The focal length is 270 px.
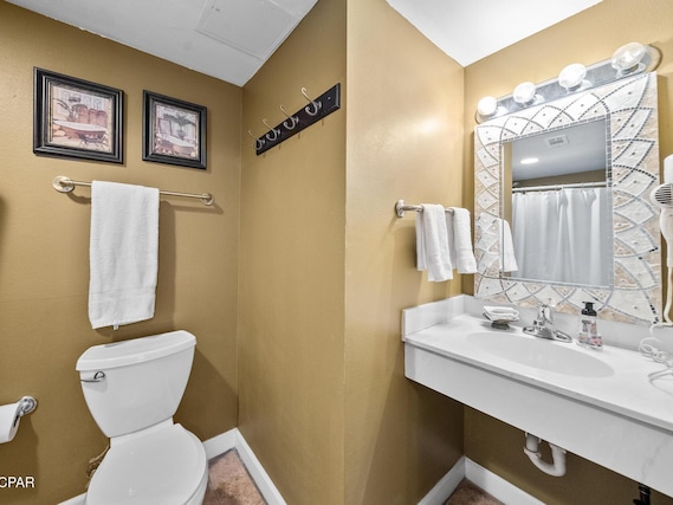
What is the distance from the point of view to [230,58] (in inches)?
57.2

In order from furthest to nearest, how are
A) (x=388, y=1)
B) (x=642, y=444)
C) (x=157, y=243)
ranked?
(x=157, y=243) → (x=388, y=1) → (x=642, y=444)

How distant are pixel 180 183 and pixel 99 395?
1060 millimetres

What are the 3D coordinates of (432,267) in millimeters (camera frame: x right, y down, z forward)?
(394, 64, 1146)

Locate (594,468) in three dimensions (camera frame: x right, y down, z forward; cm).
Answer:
(103, 87, 113)

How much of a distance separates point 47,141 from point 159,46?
2.29 ft

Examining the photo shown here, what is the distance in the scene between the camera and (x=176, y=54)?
4.69 ft

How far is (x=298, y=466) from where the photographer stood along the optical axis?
118 cm

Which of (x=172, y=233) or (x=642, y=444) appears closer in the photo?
(x=642, y=444)

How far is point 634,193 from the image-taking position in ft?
3.48

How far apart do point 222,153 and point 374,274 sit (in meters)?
1.25

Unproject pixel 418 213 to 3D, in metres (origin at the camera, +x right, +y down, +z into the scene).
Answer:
(0.36, -0.17, 1.22)

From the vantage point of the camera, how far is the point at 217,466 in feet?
5.15

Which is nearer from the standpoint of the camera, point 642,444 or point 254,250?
point 642,444

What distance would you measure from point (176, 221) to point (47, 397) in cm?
97

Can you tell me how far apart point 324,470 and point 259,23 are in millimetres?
1898

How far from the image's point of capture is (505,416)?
921 mm

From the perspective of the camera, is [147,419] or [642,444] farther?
[147,419]

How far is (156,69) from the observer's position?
56.8 inches

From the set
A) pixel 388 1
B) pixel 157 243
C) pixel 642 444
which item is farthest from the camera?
pixel 157 243

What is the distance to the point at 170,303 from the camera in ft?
4.86

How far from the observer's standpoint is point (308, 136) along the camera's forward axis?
1166mm

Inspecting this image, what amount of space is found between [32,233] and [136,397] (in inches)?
33.2
